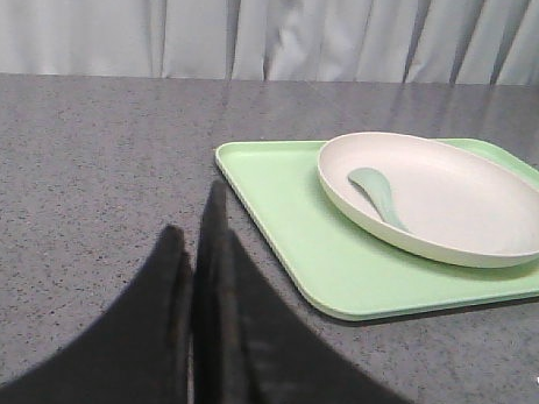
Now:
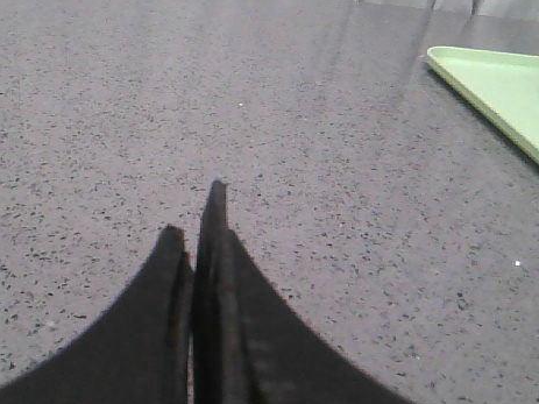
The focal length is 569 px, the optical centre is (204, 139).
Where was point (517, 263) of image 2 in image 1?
hidden
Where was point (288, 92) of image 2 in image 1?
[91, 226]
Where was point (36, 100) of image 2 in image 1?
out of view
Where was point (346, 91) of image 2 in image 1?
[144, 213]
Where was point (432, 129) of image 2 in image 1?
hidden
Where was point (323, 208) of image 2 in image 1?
hidden
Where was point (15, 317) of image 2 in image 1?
out of view
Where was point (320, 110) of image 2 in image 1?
[119, 244]
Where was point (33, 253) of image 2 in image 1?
out of view
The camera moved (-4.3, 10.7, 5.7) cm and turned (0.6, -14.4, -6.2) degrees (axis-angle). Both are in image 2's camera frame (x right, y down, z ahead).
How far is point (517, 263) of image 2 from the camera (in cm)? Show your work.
Match in image 1: hidden, so can't triangulate
Depth ≈ 26.0 cm
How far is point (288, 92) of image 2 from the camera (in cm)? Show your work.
Match in image 1: (91, 226)
Lens distortion: small
With the camera's turn undone = (91, 226) rotated by (-0.6, 14.4, 6.2) degrees = (226, 226)
Shift in y = 226 - 92 = 134 px
Pixels from centre = 226 - 139 = 87 px
Depth = (focal length * move down - pixels from centre * move ahead) / shift = (569 * 10.7 - 87 * 5.7) / 134 = (6088.3 - 495.9) / 134 = 5592.4 / 134 = 41.7 cm
